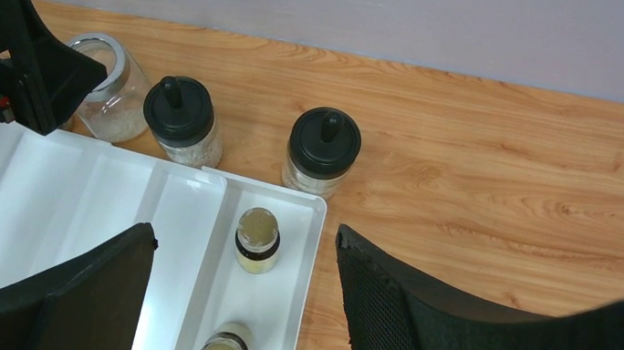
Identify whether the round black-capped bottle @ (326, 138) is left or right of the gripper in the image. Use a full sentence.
To grasp the round black-capped bottle @ (326, 138), the jaws have to slide right.
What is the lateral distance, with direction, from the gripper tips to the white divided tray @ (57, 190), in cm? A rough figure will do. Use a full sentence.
The left/right displacement of the white divided tray @ (57, 190) relative to the tool tip is 22 cm to the left.
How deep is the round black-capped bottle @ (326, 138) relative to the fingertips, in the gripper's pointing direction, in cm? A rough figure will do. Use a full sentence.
In the pointing direction, the distance still to close between the jaws and the round black-capped bottle @ (326, 138) is 16 cm.
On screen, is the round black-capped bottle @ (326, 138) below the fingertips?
No.
